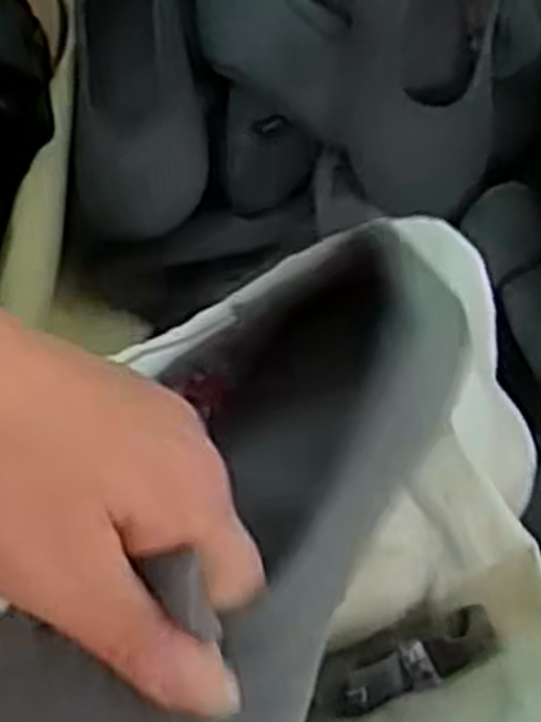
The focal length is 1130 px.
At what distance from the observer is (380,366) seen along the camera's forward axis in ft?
1.083

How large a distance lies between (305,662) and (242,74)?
2.055 ft

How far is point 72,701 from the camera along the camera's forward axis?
29.2 cm

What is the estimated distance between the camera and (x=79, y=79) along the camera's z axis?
0.874 metres

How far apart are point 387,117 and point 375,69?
34 millimetres

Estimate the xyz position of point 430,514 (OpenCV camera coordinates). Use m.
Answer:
(0.060, 0.058, 0.421)

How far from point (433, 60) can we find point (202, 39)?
0.193m

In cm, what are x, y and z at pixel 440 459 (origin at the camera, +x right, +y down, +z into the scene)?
(6.1, 3.6, 40.8)

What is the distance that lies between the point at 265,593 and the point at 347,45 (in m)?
0.581

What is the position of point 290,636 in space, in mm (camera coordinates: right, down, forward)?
(5, 73, 296)

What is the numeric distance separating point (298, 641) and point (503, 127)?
1.958 ft

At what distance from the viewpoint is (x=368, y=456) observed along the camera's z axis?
1.065ft

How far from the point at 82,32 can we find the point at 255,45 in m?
0.138

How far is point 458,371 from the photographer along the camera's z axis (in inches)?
14.48

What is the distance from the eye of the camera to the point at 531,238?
0.796m

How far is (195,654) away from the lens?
0.281 m

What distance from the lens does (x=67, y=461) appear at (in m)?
0.259

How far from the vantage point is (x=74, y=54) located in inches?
33.72
